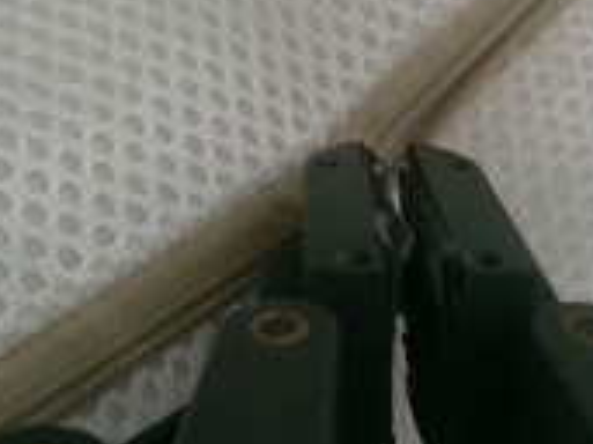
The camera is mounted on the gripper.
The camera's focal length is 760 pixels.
> Need depth of point x=275, y=185 from the camera. (in centimeters) Round it. Spell it out.
Nine centimetres
> Need depth of point x=286, y=137 from the camera. (in centimeters) Round it. Spell it out.
Ten centimetres
> Need depth of point x=553, y=317 from the camera. (in centimeters) Round it. Spell it out.
Seven centimetres
> Need depth of point x=81, y=36 from the camera. (in centimeters) Round it. Spell it out.
Ten centimetres
